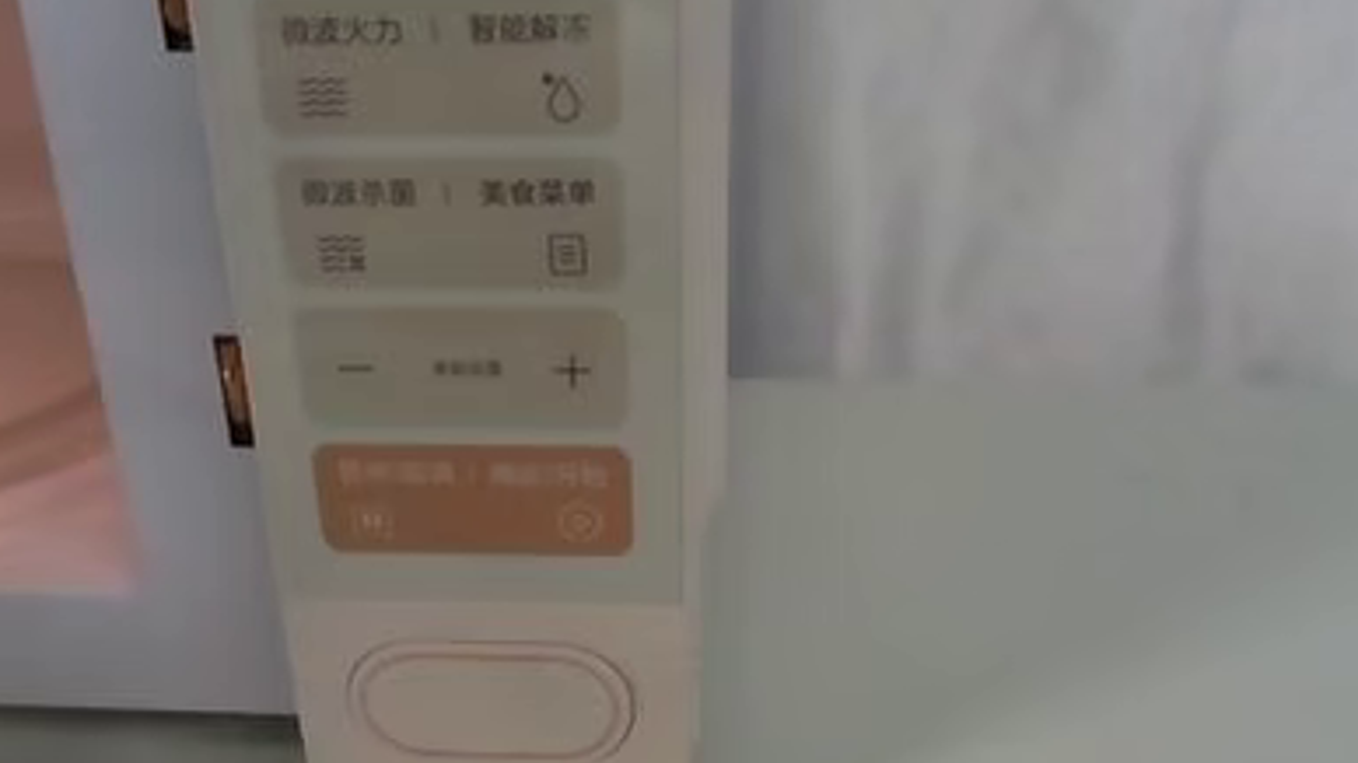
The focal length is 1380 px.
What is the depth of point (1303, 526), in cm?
41.7
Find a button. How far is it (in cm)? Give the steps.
Location: (432, 701)
Edge pixels: (351, 703), (635, 703)
Size in pixels = 635 − 351 = 284 px
True size ≈ 5.7 cm
Distance from the camera = focal length × true size / size in pixels = 1380 × 5.7 / 284 = 27.7 cm
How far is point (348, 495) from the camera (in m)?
0.256
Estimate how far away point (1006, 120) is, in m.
0.546
